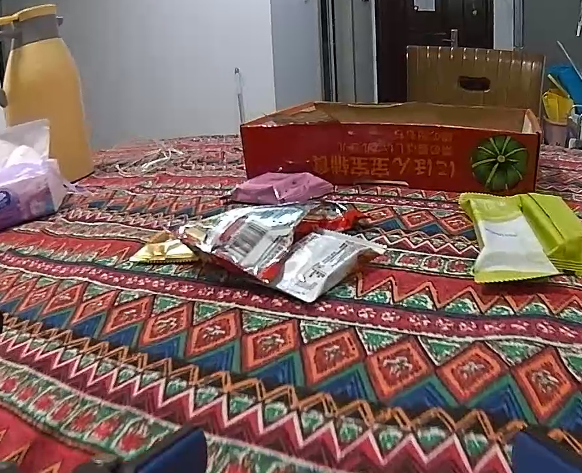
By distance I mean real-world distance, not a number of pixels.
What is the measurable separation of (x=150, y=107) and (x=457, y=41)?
2958mm

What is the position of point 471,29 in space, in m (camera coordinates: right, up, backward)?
(1.674, 2.111, -4.245)

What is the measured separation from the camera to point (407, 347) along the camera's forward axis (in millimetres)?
238

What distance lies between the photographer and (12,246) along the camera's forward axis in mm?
468

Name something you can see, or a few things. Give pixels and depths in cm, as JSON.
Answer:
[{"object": "open red cardboard box", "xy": [393, 157], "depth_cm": 49.2}, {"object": "zigzag-patterned woven cloth", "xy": [426, 343], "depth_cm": 24.0}, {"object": "yellow thermos jug", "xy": [38, 92], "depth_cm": 67.3}, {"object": "small pink snack packet", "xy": [282, 188], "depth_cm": 47.2}, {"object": "purple tissue pack", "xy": [12, 196], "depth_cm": 54.3}]

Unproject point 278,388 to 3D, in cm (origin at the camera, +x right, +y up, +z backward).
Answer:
(-0.7, -7.1, -22.0)

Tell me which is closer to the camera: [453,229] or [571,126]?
[453,229]

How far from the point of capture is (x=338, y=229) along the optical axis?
1.252 ft

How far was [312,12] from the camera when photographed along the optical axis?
337.1 cm

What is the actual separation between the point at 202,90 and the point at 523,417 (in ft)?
10.70

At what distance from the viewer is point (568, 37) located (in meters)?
2.51

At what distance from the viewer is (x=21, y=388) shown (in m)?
0.24

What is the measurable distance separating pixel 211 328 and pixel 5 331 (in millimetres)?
165

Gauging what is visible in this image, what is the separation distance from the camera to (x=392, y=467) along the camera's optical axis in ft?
0.54

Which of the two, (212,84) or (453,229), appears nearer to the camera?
(453,229)

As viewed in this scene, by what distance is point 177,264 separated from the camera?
37.2 centimetres

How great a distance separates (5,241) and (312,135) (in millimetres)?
377

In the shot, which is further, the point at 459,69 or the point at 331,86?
the point at 331,86
